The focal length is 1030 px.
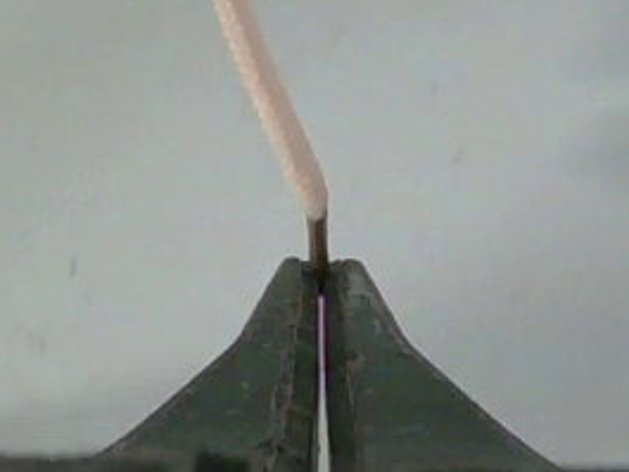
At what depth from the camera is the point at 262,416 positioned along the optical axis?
8.9cm

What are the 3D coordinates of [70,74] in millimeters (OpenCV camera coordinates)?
(-46, -31, 193)

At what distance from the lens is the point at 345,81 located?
187mm

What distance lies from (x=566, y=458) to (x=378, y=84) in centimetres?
9.1

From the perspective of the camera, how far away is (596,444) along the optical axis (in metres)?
0.217

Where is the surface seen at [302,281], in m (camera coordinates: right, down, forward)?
(-0.001, 0.006, 0.133)

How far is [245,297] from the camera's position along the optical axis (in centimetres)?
21.0

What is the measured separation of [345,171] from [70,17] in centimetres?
5.9

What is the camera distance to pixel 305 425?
0.089 m

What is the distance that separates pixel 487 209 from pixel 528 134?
17 mm

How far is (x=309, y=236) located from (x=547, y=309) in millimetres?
49

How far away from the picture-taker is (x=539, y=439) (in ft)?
0.713

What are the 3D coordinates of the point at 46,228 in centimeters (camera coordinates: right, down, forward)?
(-5.4, -0.2, 20.8)

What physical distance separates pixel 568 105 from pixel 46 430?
133 millimetres

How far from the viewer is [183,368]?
0.219 metres

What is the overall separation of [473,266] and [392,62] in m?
0.044

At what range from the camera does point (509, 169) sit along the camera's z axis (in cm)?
19.2

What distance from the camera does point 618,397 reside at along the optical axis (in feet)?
0.692
